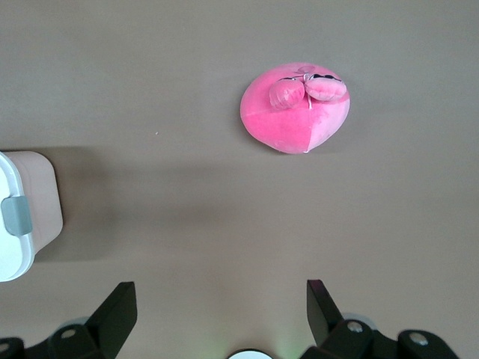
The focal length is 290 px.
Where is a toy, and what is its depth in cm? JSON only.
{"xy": [296, 113], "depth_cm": 44.1}
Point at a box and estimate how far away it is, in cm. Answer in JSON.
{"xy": [23, 217], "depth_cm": 47.5}
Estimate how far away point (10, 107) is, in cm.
58.6
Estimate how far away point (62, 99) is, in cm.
58.3
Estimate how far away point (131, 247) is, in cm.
64.9
